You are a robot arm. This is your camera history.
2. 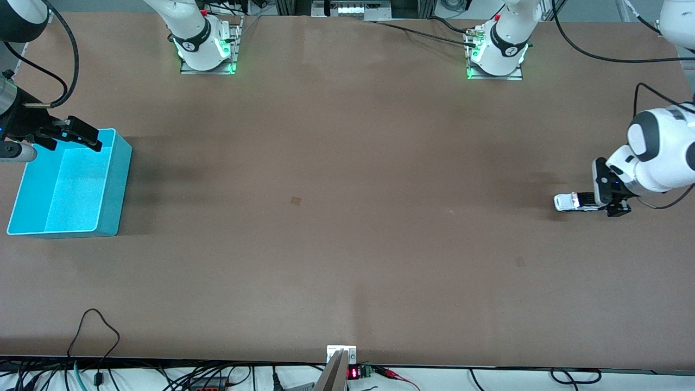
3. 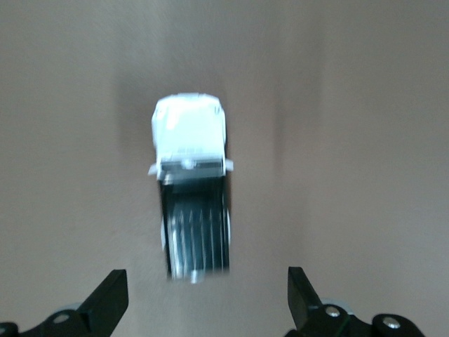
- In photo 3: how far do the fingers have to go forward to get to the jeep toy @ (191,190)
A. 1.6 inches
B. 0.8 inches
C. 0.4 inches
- B.
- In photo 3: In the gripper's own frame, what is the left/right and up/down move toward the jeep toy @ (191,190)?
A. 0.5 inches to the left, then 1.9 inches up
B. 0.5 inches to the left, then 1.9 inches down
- A.
